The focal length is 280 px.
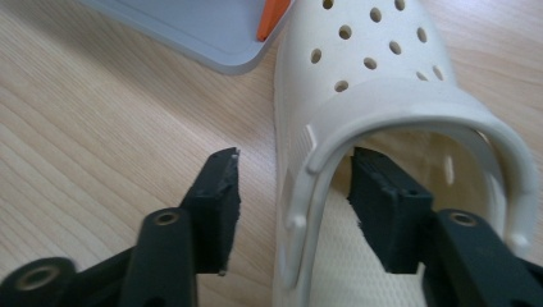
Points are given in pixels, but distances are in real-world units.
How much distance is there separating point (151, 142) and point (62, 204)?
7.0cm

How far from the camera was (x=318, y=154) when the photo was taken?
7.8cm

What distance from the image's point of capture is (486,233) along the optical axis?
61 mm

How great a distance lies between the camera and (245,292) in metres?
0.166

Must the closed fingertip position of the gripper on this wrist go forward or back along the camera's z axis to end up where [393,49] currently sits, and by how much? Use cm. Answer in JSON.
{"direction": "forward", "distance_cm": 2.2}

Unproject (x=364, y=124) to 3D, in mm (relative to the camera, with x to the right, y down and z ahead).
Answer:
(25, -8, 76)

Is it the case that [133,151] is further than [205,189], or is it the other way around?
[133,151]

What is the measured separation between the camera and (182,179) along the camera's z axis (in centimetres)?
18.6

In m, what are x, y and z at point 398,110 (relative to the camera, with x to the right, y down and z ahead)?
(0.034, -0.011, 0.075)

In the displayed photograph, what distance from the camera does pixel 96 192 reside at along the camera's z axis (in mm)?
185

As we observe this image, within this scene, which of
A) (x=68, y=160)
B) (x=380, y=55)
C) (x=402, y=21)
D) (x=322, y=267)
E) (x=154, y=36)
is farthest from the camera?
(x=154, y=36)

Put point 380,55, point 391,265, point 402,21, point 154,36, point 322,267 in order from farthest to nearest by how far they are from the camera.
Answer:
point 154,36 > point 322,267 > point 402,21 > point 380,55 > point 391,265

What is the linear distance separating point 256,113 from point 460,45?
16.3 centimetres

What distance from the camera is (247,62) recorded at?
201 mm

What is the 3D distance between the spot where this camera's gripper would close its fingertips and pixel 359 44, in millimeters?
61

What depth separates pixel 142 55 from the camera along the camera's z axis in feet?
0.707

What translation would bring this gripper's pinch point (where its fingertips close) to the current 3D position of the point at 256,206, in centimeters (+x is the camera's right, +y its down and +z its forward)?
(-1.8, 2.8, 6.7)

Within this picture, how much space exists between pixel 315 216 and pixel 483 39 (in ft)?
0.725

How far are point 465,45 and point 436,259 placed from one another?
0.685 ft

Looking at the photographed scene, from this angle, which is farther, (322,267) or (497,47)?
(497,47)

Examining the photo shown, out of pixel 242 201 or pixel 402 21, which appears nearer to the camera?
pixel 402 21

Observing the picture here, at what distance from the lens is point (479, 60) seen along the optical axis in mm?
205

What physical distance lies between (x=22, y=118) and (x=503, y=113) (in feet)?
1.133

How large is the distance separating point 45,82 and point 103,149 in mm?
77

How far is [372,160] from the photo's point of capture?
0.090 meters

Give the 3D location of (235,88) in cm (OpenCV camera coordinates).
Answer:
(-2.6, -4.7, 20.5)

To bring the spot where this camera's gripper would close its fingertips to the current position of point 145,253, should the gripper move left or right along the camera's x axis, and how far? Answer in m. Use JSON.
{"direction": "left", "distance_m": 0.035}
